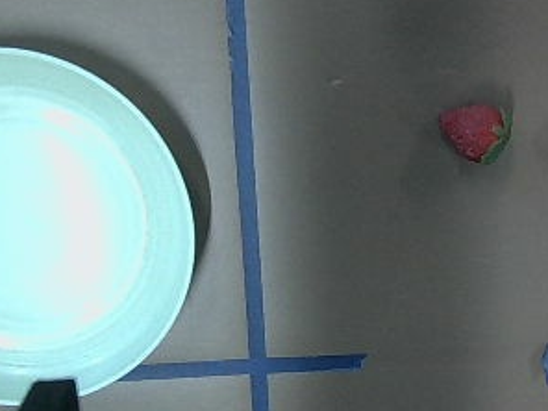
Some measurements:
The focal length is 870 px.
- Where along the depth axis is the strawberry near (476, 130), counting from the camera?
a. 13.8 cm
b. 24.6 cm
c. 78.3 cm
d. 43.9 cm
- d. 43.9 cm
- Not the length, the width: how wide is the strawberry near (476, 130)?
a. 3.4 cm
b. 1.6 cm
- a. 3.4 cm
